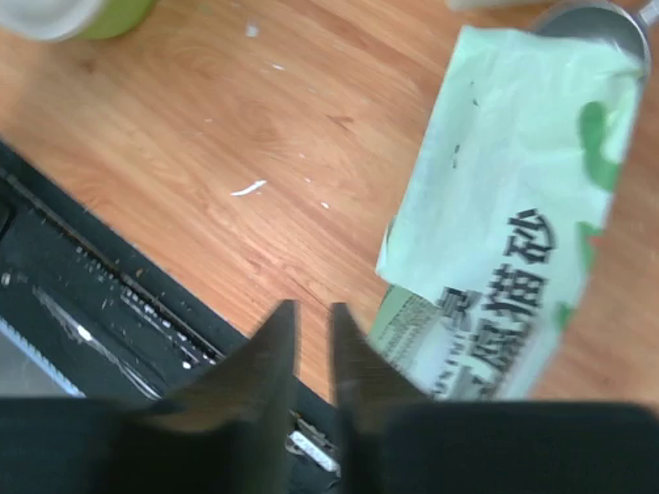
Distance, the surface at column 324, row 60 to the green bag located at column 510, row 186 (mm)?
226
Distance, the grey metal scoop located at column 602, row 22 to the surface at column 92, row 341 (mm)?
501
Distance, the surface at column 520, row 62 to the surface at column 506, row 248 (mm)?
97
Distance, the surface at column 423, row 80 to the surface at column 611, row 291 (mm)?
214
I want to know how far the green bag located at column 510, row 186 is from the camera. Give it in mm.
264
Guess how far the surface at column 611, row 291 is from the lens. Give it in mm.
369
